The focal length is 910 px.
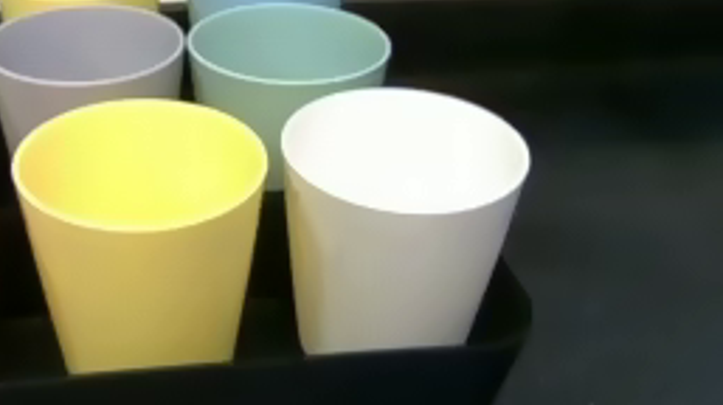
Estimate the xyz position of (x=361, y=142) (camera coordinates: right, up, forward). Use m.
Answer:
(-0.001, 0.020, 0.304)

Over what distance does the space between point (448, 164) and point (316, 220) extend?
58mm

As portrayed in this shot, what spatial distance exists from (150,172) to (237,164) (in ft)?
0.11

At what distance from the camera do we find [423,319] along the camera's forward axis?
0.28 meters

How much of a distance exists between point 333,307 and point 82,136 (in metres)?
0.10

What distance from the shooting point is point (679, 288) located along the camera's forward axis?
38.5 centimetres

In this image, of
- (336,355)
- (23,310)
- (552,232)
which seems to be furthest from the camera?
(552,232)

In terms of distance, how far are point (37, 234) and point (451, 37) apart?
316 millimetres

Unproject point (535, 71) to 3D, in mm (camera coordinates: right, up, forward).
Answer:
(96, 74, 537)

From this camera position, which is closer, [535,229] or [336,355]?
[336,355]

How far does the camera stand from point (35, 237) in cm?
25.1

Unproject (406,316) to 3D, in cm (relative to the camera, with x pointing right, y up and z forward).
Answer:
(1.2, -3.4, 27.7)

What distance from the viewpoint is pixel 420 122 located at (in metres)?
0.30

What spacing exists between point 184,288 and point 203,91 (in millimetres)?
101

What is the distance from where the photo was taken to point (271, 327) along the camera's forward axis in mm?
336

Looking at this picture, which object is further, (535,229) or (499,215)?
(535,229)

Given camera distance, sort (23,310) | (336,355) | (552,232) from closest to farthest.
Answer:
1. (336,355)
2. (23,310)
3. (552,232)

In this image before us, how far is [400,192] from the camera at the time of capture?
0.31m

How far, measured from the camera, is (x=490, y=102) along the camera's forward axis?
20.13 inches

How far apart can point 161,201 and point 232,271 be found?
0.05 metres

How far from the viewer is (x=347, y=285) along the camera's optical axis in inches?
10.73

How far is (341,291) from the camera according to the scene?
0.901 ft
